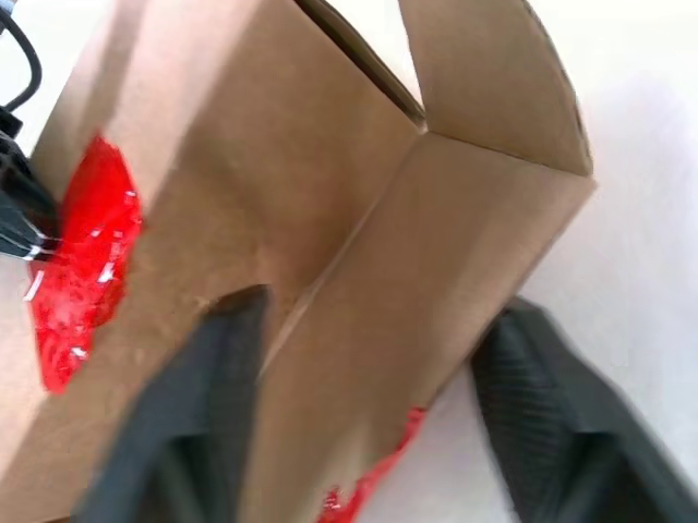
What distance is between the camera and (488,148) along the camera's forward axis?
0.313ft

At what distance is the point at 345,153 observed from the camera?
0.119m

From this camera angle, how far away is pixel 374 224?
0.127 metres

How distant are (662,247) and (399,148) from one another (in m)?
0.071

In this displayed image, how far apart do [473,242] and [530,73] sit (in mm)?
31

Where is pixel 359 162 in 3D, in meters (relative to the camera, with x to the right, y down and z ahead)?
(0.004, -0.029, 0.123)

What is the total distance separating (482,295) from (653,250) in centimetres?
4.8

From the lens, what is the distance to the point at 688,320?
88mm

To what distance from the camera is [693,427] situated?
8.5 centimetres

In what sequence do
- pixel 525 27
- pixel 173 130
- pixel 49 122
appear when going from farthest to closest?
pixel 49 122 > pixel 173 130 > pixel 525 27

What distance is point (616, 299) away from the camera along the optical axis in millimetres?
95

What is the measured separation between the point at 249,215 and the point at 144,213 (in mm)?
25

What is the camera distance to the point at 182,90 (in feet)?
0.294

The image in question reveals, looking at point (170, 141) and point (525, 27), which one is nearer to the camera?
point (525, 27)

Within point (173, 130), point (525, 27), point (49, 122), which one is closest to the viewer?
point (525, 27)

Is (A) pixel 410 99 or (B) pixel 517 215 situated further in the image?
(A) pixel 410 99

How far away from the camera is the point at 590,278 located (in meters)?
0.099

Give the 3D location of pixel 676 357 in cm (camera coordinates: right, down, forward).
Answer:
(6.9, 2.0, 8.8)

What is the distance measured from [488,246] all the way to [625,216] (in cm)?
4.4

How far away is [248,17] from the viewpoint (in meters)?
0.083

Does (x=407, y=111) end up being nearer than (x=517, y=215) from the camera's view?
No

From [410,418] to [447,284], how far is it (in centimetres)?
2.6

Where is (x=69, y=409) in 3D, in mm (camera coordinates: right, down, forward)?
(-68, 36, 104)
